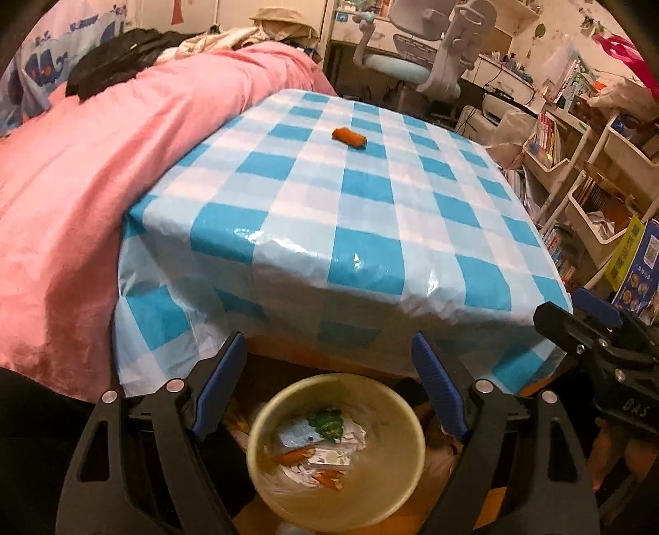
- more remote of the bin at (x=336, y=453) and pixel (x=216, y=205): The bin at (x=336, y=453).
